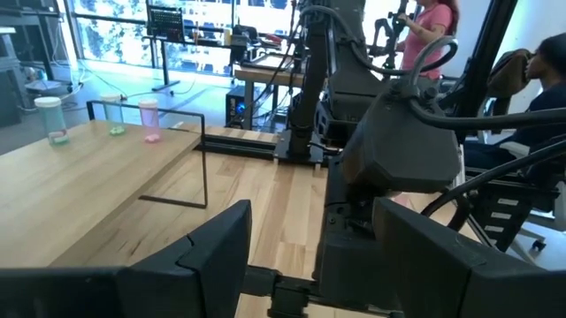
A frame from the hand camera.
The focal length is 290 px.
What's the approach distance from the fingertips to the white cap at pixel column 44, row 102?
Around 276mm
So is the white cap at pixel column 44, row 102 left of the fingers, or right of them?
Left
